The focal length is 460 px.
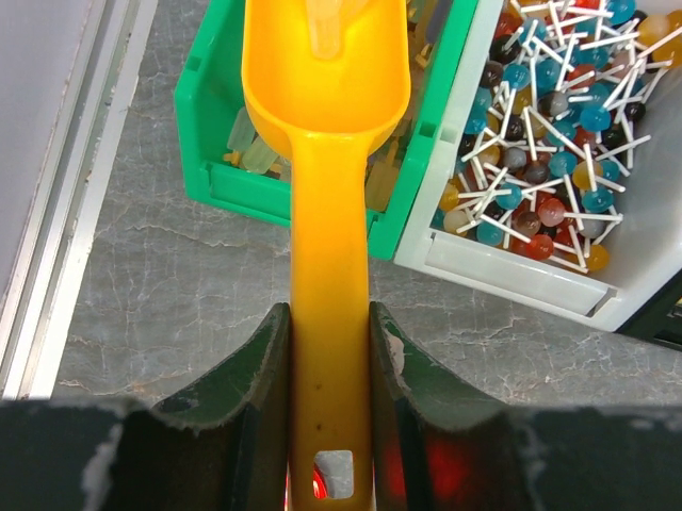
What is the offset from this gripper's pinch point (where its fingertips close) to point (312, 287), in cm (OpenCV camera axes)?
(-0.5, -1.0, -1.9)

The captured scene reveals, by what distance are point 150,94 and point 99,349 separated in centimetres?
16.7

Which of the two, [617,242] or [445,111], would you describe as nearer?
[445,111]

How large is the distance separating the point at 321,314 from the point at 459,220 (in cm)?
14.7

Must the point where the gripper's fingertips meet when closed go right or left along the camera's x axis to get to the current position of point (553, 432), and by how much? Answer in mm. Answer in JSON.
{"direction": "right", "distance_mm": 18}

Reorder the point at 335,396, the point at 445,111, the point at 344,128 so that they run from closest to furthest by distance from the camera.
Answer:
the point at 335,396 < the point at 344,128 < the point at 445,111

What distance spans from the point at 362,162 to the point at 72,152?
0.260 metres

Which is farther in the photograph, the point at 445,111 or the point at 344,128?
the point at 445,111

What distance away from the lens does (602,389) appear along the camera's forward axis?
26.4 cm

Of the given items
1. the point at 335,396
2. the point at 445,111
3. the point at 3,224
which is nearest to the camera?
the point at 335,396

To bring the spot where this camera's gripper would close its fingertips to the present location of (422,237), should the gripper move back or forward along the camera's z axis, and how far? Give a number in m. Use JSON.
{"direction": "forward", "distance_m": 0.081}

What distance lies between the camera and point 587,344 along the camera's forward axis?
0.267 metres

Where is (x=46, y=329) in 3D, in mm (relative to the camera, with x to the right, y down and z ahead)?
(-197, 50, 304)

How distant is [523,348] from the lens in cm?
26.9

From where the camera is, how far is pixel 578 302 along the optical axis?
23.3cm

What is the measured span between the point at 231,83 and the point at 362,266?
157 mm

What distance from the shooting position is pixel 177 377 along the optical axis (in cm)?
27.8

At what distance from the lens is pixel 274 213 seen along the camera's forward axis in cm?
25.0

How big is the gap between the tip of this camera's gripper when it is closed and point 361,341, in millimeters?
26

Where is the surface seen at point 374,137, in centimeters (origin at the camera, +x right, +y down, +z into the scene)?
(1.1, -3.8, 15.1)

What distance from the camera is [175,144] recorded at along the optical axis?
0.963 ft

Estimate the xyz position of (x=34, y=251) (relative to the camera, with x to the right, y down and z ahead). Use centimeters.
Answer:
(-21.9, -0.3, 32.6)

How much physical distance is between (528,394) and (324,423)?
0.624 feet

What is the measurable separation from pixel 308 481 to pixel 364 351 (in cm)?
3.5

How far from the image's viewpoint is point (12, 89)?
30.1 centimetres

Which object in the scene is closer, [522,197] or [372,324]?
[372,324]

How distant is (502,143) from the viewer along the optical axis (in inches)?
9.91
